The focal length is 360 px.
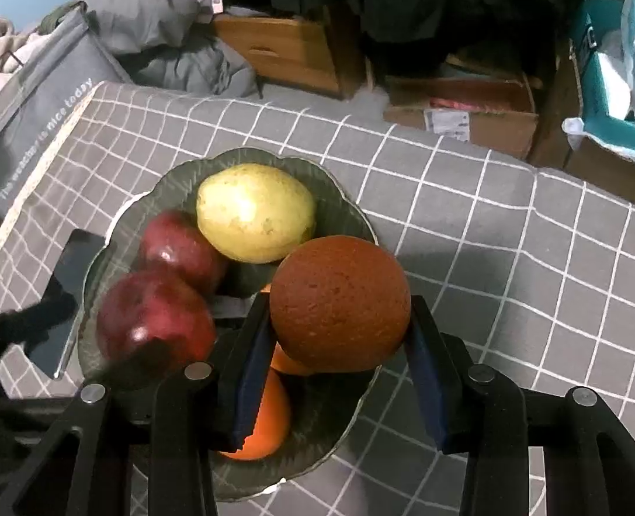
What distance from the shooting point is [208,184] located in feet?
0.708

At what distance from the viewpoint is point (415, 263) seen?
23.6cm

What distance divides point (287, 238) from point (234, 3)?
838 millimetres

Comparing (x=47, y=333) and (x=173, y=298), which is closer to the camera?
(x=173, y=298)

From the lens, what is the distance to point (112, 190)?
1.168 ft

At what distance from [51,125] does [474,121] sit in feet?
2.197

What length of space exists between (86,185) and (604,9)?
2.382 ft

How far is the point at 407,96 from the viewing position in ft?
2.040

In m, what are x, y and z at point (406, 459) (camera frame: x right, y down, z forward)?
(0.049, 0.118, 0.182)

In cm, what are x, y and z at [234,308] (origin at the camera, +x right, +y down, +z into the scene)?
(-6.3, 3.9, 26.8)

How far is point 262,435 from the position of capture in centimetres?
17.9

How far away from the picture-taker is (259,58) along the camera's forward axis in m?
0.767

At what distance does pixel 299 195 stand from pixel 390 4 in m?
0.304

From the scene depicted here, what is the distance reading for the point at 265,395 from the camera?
184 millimetres

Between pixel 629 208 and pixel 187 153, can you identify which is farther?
pixel 187 153

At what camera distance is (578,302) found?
19.1 cm

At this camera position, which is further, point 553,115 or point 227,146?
point 553,115

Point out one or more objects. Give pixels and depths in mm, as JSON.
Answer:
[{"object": "orange", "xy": [340, 304], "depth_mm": 98}, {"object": "green bowl", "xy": [349, 211], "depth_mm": 220}]
